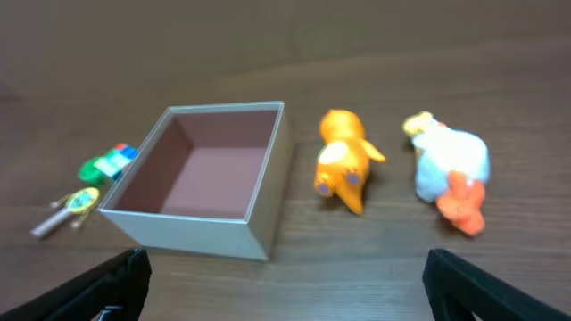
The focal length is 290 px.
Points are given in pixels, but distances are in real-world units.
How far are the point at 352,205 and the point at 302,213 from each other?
6.7 cm

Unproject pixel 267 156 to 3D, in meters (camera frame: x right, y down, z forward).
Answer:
(-0.018, -0.003, 0.340)

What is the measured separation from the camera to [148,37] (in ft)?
2.174

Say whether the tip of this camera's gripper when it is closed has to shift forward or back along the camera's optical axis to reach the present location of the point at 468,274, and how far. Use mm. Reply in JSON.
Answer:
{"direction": "back", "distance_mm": 22}

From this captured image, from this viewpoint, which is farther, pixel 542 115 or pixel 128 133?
pixel 128 133

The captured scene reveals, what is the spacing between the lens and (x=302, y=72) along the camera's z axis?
61.3 cm

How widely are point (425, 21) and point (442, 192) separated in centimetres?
40.2

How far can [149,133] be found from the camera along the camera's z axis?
58.5 cm

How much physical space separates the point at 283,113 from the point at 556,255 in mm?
335

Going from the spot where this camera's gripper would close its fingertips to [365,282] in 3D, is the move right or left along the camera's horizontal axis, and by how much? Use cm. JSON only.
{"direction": "right", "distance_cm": 8.8}

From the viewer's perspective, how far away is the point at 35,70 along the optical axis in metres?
0.773

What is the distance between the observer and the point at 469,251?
305 millimetres

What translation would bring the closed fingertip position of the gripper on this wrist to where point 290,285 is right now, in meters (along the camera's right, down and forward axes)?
(0.009, 0.106, 0.227)

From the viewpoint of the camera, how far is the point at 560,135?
0.376m

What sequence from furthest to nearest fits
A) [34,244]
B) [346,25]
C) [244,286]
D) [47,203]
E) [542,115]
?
[346,25] > [47,203] > [34,244] > [542,115] > [244,286]

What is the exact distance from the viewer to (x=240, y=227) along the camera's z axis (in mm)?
297

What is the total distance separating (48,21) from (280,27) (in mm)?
543

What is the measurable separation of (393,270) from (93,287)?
304 mm

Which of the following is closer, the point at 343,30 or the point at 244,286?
the point at 244,286

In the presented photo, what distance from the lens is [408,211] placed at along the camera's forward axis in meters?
0.352

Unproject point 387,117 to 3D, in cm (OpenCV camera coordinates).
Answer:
(17.0, -6.8, 46.8)

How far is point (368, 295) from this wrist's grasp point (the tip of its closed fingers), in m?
0.246

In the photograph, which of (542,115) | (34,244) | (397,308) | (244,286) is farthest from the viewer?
(34,244)

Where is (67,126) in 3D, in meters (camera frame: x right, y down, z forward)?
(-0.511, -0.079, 0.679)

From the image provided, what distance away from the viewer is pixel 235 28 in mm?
621

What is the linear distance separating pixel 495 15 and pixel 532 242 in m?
0.450

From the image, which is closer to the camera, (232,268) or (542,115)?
(232,268)
